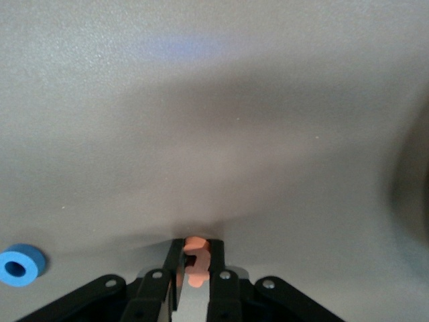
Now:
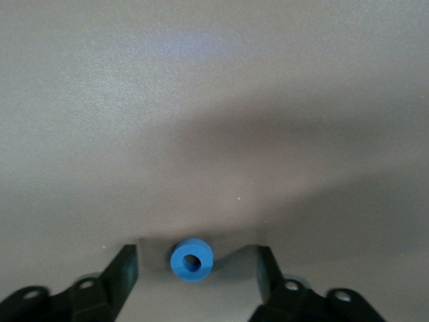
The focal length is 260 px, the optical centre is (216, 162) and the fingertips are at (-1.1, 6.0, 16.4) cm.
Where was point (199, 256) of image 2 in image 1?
[22, 263]
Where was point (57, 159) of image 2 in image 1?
out of view
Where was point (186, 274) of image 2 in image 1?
[11, 279]
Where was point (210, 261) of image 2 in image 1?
[35, 268]
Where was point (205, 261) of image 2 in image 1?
[29, 268]
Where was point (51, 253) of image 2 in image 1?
out of view
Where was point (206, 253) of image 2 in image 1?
[29, 261]
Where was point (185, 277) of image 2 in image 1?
[9, 281]
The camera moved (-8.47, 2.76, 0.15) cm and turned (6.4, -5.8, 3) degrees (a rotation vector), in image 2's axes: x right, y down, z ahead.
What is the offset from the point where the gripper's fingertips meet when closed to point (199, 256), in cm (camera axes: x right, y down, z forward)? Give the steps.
Same point in image 1: (22, 263)
Lens distortion: small
With the camera's turn undone = (22, 263) rotated by (-6.4, 5.8, -3) degrees = (58, 299)
Parallax in x = 58 − 199 = -141 px
Pixels from centre = 58 − 216 = -158 px
Depth = (focal length × move right − pixels from centre × move ahead) / parallax = (260 × (-8.47) − (-158) × 0.15) / (-141) = (-2202.2 − (-23.7)) / (-141) = -2178.5 / (-141) = 15.5 cm
Right of the camera = (x − centre x) × depth / focal length = (199 − 216) × 15.5 / 260 = -1.0 cm
Down from the camera = (y − centre y) × depth / focal length = (256 − 162) × 15.5 / 260 = 5.6 cm
Offset = (right, down, depth) − fingertips = (-1.0, 5.6, 15.5) − (-1.1, 6.0, 16.4) = (0.1, -0.4, -0.9) cm
Between the fingers? yes
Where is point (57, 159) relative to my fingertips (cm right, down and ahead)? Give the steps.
Same point in image 1: out of view, so can't triangulate
Depth by eye ≈ 15.0 cm
Right of the camera = (x − centre x) × depth / focal length = (57 − 216) × 15.0 / 260 = -9.2 cm
Down from the camera = (y − centre y) × depth / focal length = (159 − 162) × 15.0 / 260 = -0.2 cm
Offset = (right, down, depth) − fingertips = (-9.2, -0.2, 15.0) − (-1.1, 6.0, 16.4) = (-8.1, -6.2, -1.4) cm
Between the fingers? no
